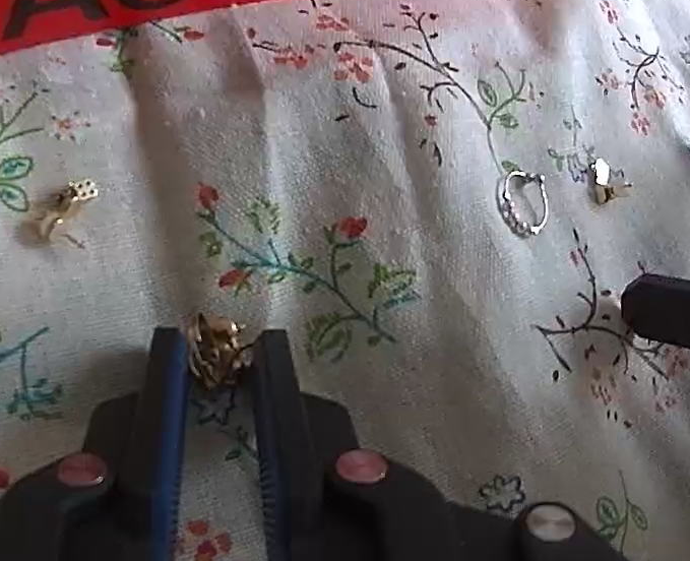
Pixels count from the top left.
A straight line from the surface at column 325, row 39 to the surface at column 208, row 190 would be 5.3 cm long.
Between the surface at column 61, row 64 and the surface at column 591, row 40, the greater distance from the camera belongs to the surface at column 591, row 40.
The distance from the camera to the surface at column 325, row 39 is 15.1 cm.
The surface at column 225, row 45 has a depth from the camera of 14.5 cm.
